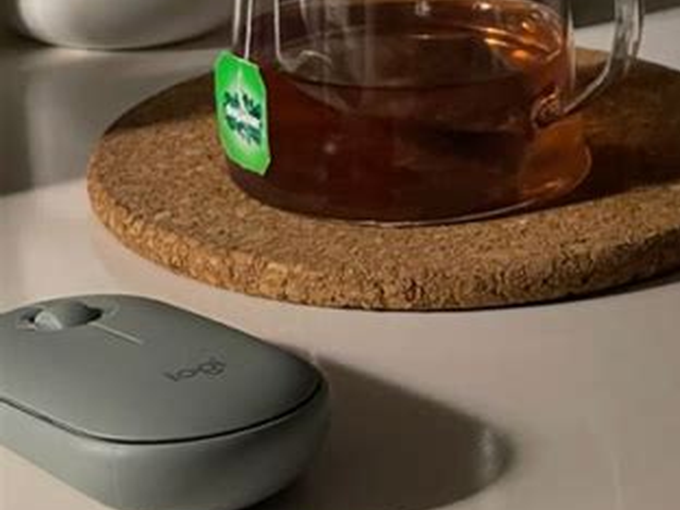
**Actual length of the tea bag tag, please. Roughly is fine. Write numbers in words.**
three centimetres

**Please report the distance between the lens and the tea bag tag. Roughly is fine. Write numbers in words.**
ninety-seven centimetres

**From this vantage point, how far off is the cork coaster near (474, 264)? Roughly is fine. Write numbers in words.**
ninety-two centimetres

